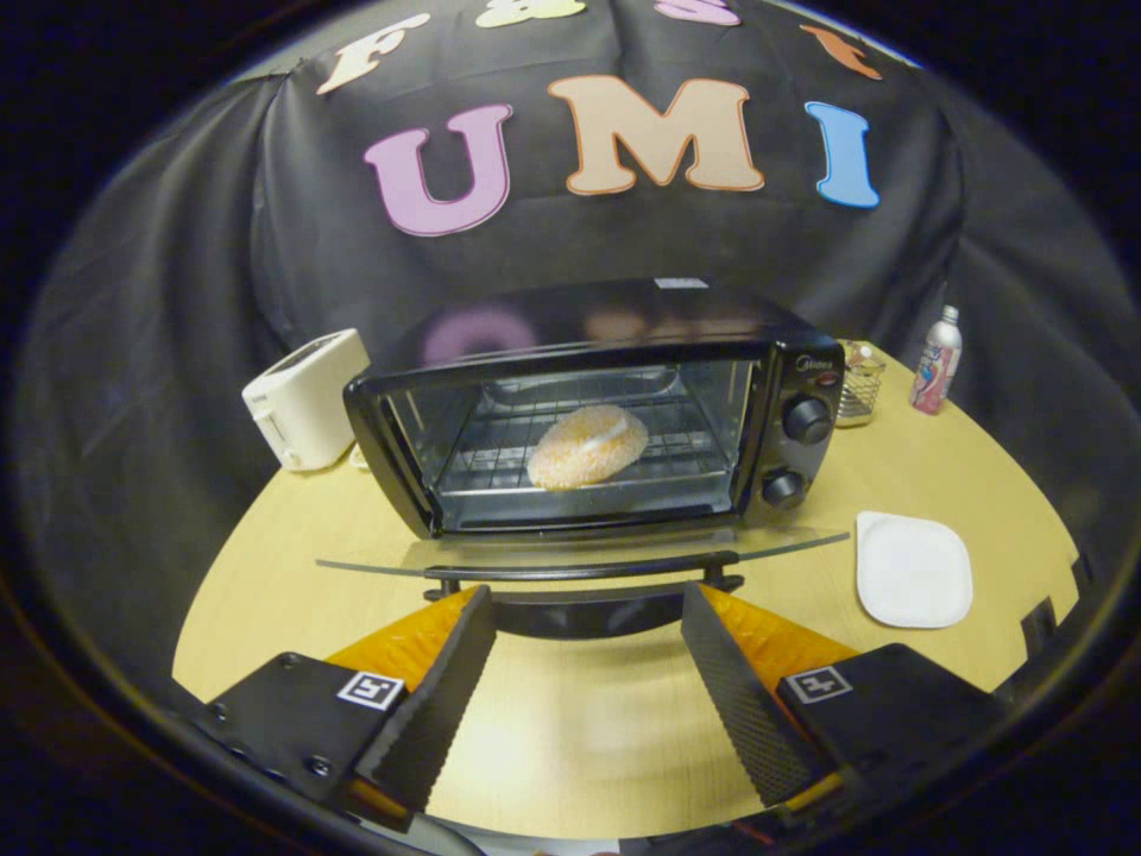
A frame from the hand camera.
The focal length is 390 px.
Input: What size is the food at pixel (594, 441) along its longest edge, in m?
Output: Approx. 0.093 metres.
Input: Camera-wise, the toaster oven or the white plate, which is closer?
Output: The toaster oven.
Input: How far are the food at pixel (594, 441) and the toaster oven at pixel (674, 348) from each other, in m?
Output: Approx. 0.093 metres.
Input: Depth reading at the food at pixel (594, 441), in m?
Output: Approx. 0.269 metres.
